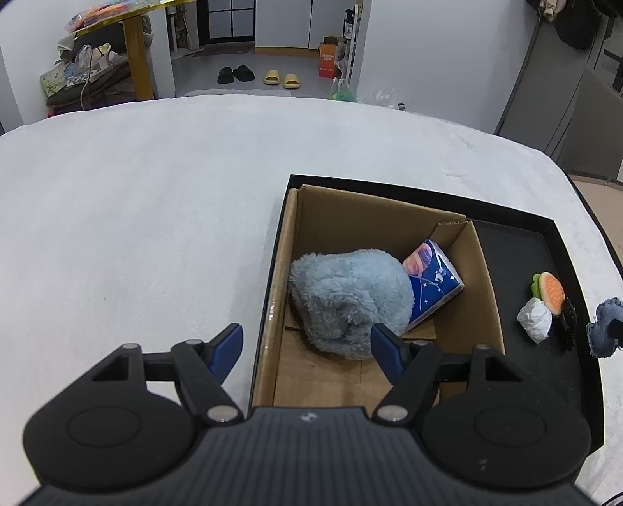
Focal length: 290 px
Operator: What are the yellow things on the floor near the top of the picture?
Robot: They are a pair of yellow slippers.
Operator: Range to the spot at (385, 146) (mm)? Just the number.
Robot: 460
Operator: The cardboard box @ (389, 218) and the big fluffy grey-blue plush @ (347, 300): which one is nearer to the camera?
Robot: big fluffy grey-blue plush
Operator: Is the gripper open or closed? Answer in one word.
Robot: Open
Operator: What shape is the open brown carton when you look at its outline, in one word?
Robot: Rectangular
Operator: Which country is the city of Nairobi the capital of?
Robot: Nairobi is the capital of Kenya.
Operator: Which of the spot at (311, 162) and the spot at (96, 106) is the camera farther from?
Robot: spot at (96, 106)
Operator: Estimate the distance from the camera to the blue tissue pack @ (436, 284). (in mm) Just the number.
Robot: 210
